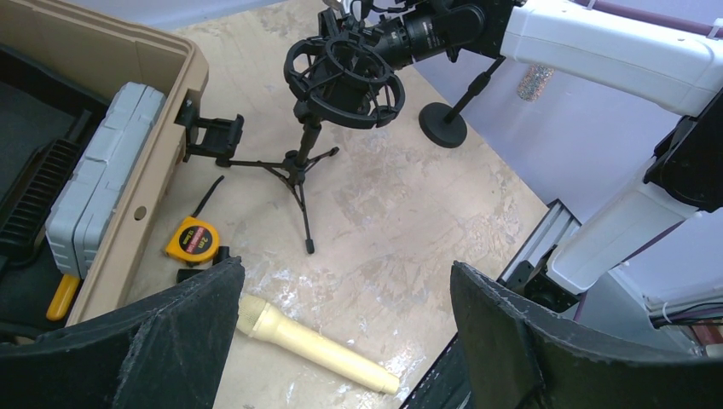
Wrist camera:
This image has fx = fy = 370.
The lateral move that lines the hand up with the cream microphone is 11.4cm left.
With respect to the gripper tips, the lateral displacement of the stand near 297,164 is 9.0cm left.
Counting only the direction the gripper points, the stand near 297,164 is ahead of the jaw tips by 31.1cm.
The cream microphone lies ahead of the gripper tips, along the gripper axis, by 10.6cm.
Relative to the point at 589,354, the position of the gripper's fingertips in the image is higher.
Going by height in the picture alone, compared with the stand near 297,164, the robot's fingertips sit lower.
